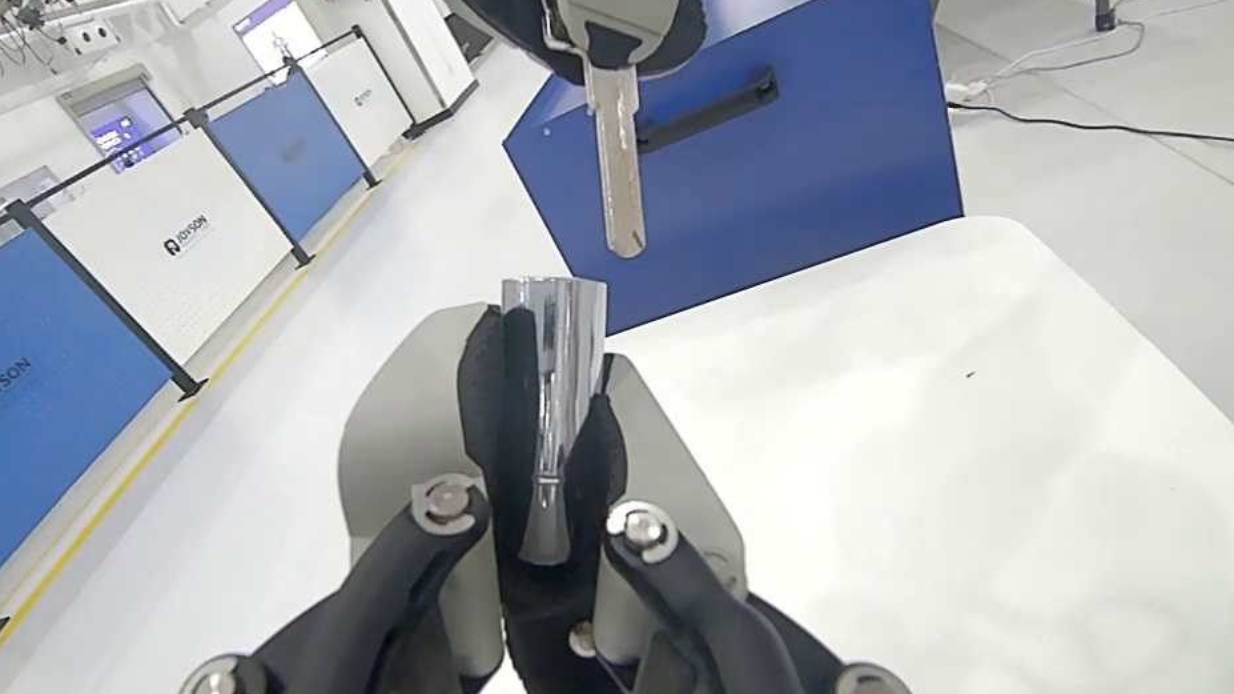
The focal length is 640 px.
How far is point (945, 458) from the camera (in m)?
0.390
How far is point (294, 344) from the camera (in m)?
3.217
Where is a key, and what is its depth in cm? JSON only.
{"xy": [618, 168], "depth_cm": 12.6}
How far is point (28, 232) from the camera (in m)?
2.887
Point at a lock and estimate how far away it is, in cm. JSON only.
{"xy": [561, 327], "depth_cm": 11.0}
